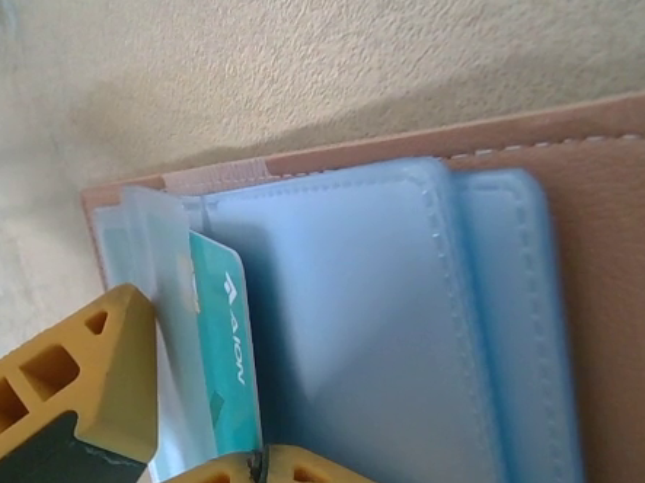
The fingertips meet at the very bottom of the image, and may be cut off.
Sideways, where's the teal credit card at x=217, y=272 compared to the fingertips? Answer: Left: 0.8 cm
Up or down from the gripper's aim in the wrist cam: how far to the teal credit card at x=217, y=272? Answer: Up: 2.8 cm
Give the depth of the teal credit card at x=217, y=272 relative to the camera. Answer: 9.8 cm
